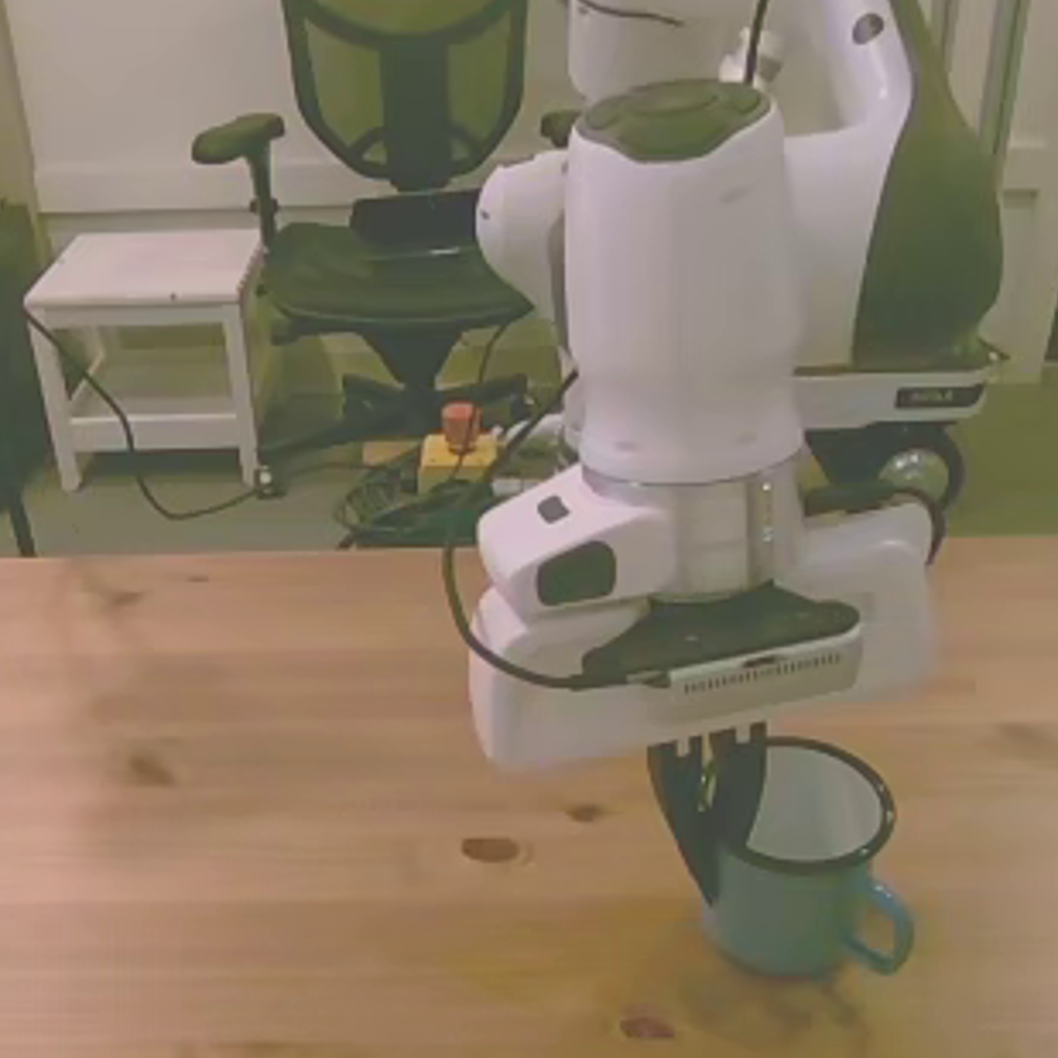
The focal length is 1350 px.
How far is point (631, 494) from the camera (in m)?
0.514
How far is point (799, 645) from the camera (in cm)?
56.7
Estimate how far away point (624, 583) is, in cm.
52.3
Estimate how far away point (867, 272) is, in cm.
53.4
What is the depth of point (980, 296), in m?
0.541
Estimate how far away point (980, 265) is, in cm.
53.3
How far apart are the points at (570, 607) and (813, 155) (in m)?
0.209
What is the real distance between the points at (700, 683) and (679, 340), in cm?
15.4
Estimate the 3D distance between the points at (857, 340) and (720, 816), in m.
0.213
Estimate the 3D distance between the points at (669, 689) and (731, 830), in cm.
8.7
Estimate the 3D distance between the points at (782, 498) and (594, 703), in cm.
11.4
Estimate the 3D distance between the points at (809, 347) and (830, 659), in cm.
13.0
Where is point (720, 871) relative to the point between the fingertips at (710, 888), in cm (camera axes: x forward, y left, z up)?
-1.5, -0.2, 1.1
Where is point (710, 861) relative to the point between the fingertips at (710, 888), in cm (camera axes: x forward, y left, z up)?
-2.1, 0.4, 1.6
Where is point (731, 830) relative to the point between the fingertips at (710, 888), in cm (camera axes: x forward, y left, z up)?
-2.6, -0.4, 3.1
